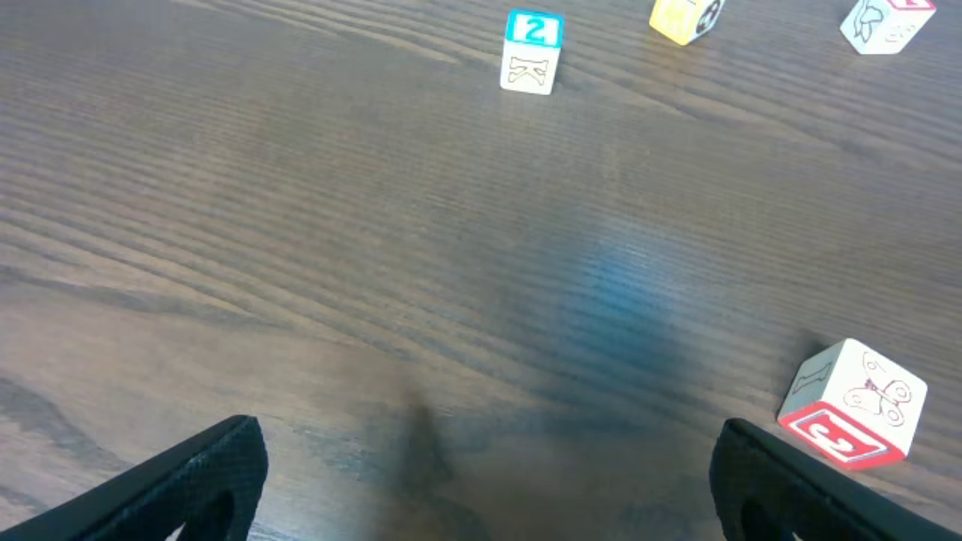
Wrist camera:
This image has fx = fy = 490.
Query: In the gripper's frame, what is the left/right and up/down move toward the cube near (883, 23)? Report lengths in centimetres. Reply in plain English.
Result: It's 24.7 cm to the right and 7.8 cm up in the gripper's frame.
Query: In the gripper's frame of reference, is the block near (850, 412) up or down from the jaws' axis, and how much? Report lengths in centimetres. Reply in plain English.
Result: It's 4.2 cm down in the gripper's frame.
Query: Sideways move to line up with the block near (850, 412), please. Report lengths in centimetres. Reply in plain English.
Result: Estimate: 12.3 cm to the right.
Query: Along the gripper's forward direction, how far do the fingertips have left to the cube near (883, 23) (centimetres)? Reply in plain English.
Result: 26.8 cm or so.
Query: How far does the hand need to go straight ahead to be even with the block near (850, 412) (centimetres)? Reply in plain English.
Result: 5.5 cm in the pointing direction.
